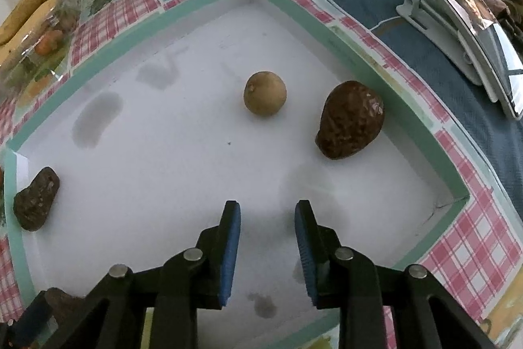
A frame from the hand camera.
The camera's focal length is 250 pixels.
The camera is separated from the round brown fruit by 0.14 meters.
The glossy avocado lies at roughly 0.12 meters from the camera.
